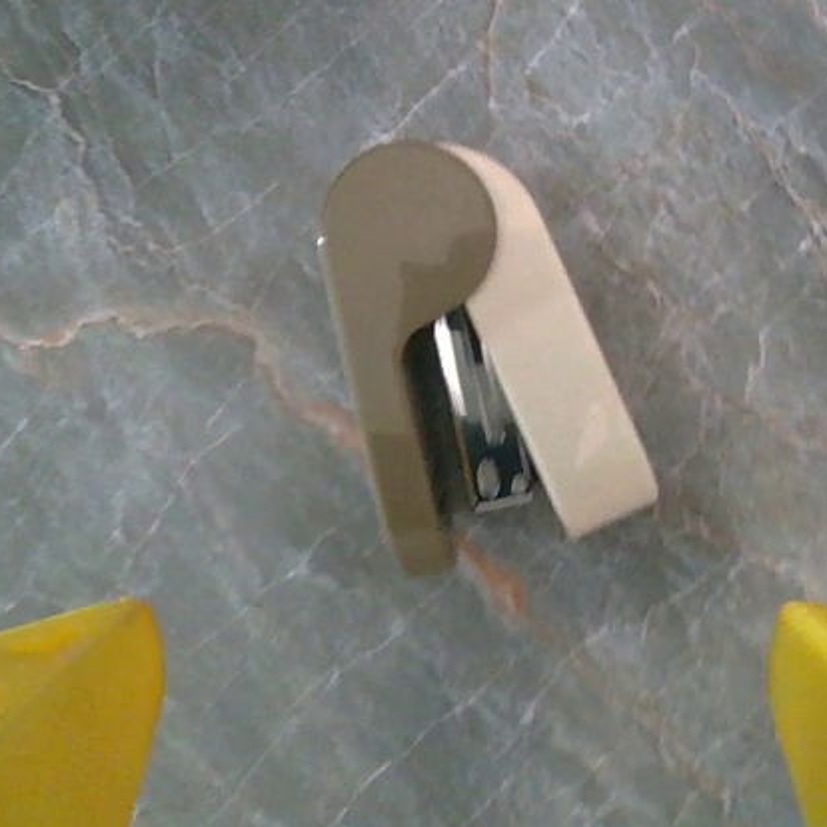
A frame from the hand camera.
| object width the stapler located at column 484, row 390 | 3.5 centimetres |
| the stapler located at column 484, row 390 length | 5.6 centimetres |
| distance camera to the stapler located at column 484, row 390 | 12.0 centimetres |
